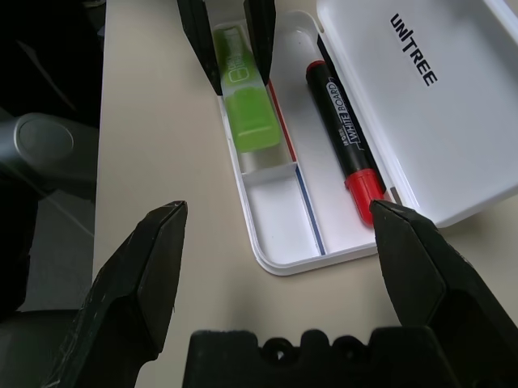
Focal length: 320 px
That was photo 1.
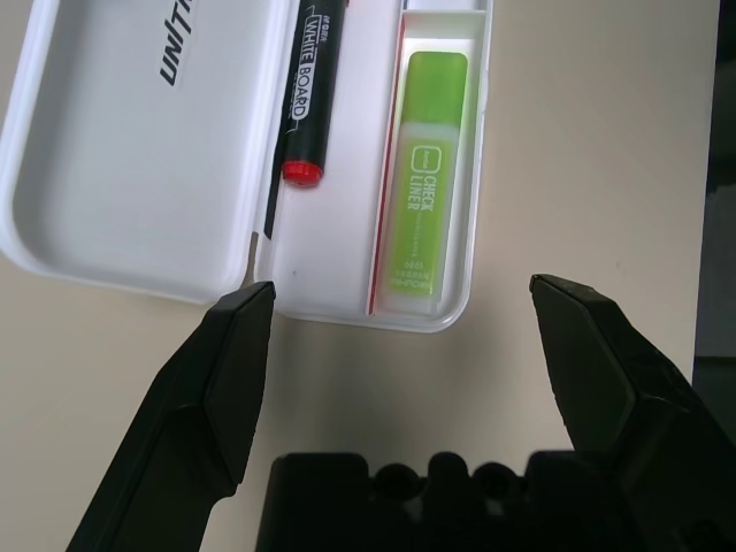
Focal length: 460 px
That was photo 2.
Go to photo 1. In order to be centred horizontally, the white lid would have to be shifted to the left.
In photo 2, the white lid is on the left.
